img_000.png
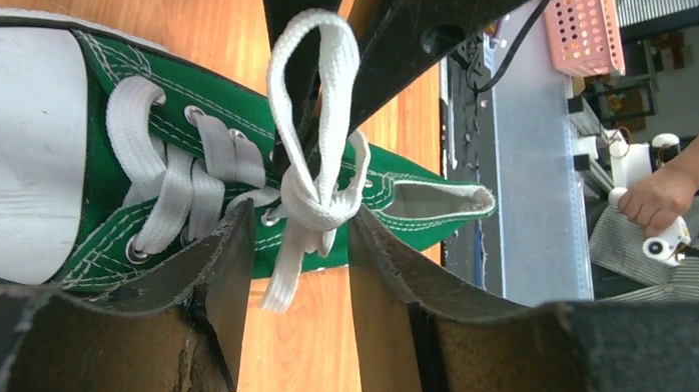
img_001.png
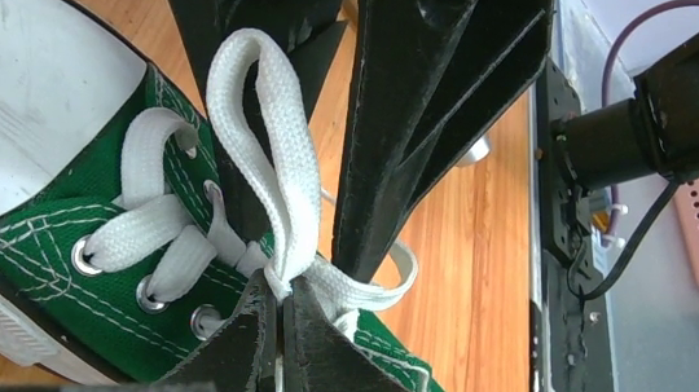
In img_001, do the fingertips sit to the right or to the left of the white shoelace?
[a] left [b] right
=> b
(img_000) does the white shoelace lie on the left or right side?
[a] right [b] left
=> b
